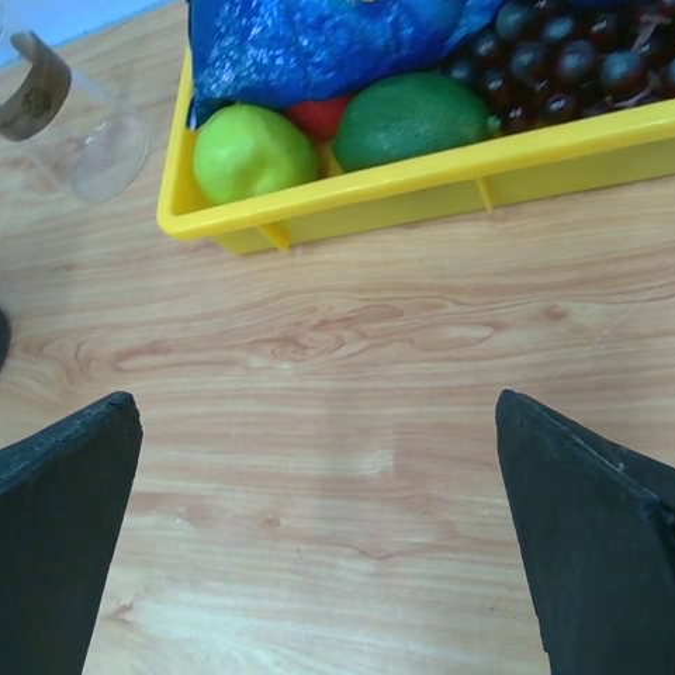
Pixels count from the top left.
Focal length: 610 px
1. The blue chip bag at <286, 52> right of the gripper?
no
